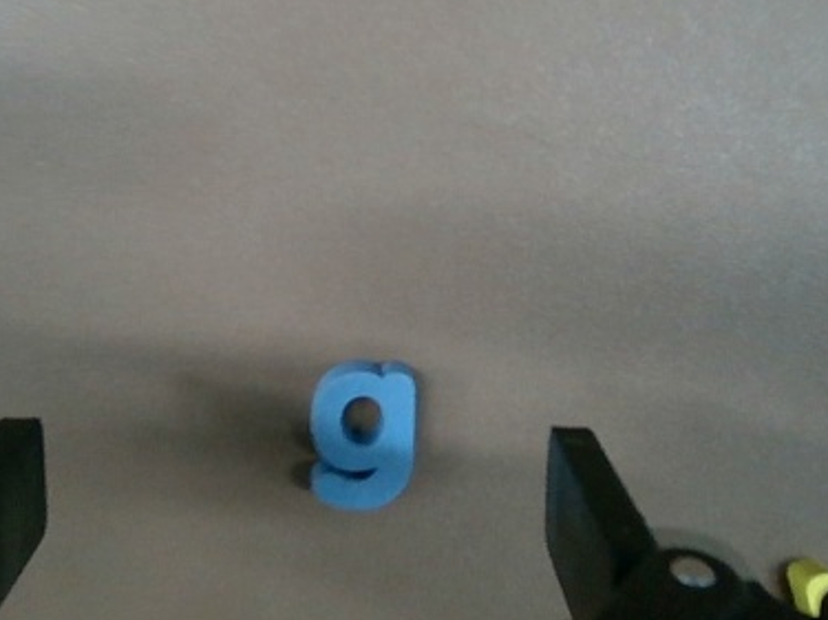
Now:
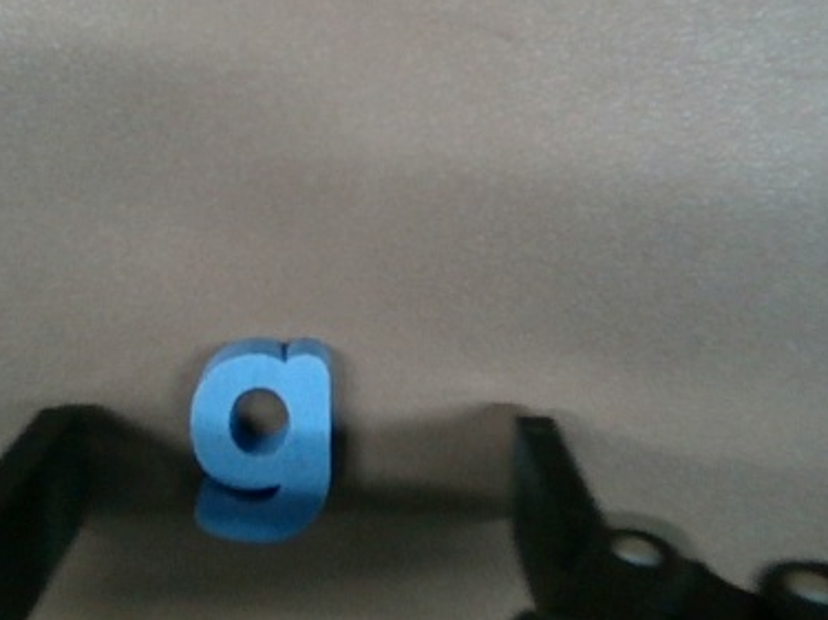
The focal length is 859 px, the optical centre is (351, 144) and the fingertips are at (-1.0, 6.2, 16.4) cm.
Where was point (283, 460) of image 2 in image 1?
[380, 449]
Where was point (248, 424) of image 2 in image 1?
[355, 423]
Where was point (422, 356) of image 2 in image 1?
[480, 375]
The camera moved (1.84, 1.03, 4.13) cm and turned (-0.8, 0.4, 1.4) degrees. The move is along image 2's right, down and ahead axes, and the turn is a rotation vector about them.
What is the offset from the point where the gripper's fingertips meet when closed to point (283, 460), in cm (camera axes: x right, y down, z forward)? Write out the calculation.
Same point in image 1: (380, 449)
Lens distortion: small
With the camera's turn undone = (380, 449) rotated by (0.8, -0.4, -1.4) degrees = (381, 435)
Shift in x = 381 - 283 = 98 px
Pixels from centre = 381 - 351 = 30 px
Depth = (focal length * move right - pixels from centre * move ahead) / shift = (859 * 1.84 - 30 * 4.13) / 98 = (1580.56 - 123.9) / 98 = 1456.66 / 98 = 14.9 cm
Right of the camera = (x - centre x) * depth / focal length = (283 - 351) * 14.9 / 859 = -1.2 cm
Down from the camera = (y - centre y) * depth / focal length = (460 - 144) * 14.9 / 859 = 5.5 cm
From the fingertips = (right, down, depth) - fingertips = (-1.2, 5.5, 14.9) - (-1.0, 6.2, 16.4) = (-0.2, -0.7, -1.5) cm
Would closing now pinch that exact spot? yes
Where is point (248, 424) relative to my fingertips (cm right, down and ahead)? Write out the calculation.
Same point in image 1: (355, 423)
Lens distortion: small
With the camera's turn undone = (355, 423) rotated by (0.8, -0.4, -1.4) degrees = (356, 410)
Shift in x = 356 - 248 = 108 px
Pixels from centre = 356 - 351 = 5 px
Depth = (focal length * move right - pixels from centre * move ahead) / shift = (859 * 1.84 - 5 * 4.13) / 108 = (1580.56 - 20.65) / 108 = 1559.91 / 108 = 14.4 cm
Right of the camera = (x - centre x) * depth / focal length = (248 - 351) * 14.4 / 859 = -1.7 cm
Down from the camera = (y - centre y) * depth / focal length = (424 - 144) * 14.4 / 859 = 4.7 cm
From the fingertips = (right, down, depth) - fingertips = (-1.7, 4.7, 14.4) - (-1.0, 6.2, 16.4) = (-0.7, -1.5, -2.0) cm
Would closing now pinch that exact spot? maybe
